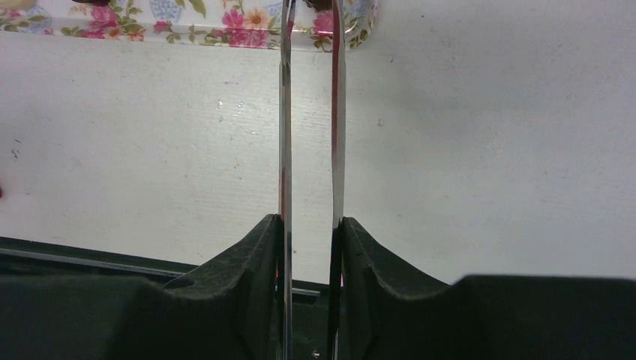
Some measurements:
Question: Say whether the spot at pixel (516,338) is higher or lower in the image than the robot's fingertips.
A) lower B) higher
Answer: A)

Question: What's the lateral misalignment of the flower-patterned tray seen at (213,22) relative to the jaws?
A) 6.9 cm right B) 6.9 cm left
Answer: B)

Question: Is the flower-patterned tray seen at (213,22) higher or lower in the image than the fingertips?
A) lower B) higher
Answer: B)

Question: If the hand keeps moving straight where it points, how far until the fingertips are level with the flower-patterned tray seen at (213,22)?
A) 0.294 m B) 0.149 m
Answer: B)

